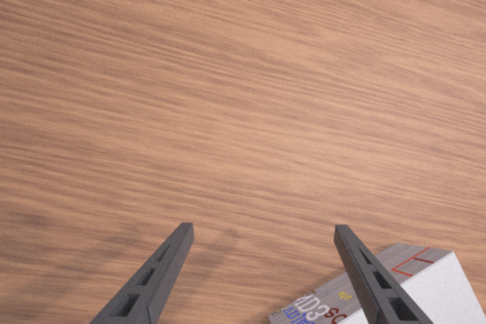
For the next grasp on the point at column 160, row 210, shift left or shift right?
[a] right
[b] left
Answer: [b] left
How far ahead of the fingertips, in the direction they point, is the point at column 329, row 142?
[a] 4.9 centimeters
[b] 9.8 centimeters
[c] 19.4 centimeters
Answer: [b] 9.8 centimeters
Say the depth of the point at column 160, row 210.
[a] 22.9 centimeters
[b] 16.2 centimeters
Answer: [b] 16.2 centimeters
which way in the cam pic up or down so the jaws face the point at column 329, row 142
[a] down
[b] up
Answer: [b] up
To line the hand up with the point at column 256, row 299, how far left or right, and how far up or down?
[a] left: 0.5 centimeters, up: 7.3 centimeters
[b] left: 0.5 centimeters, down: 7.3 centimeters
Answer: [b] left: 0.5 centimeters, down: 7.3 centimeters
Determine if the end effector, advanced 1 centimeter along its pointing direction, would still be short of the point at column 256, row 299.
[a] No
[b] Yes
Answer: [b] Yes
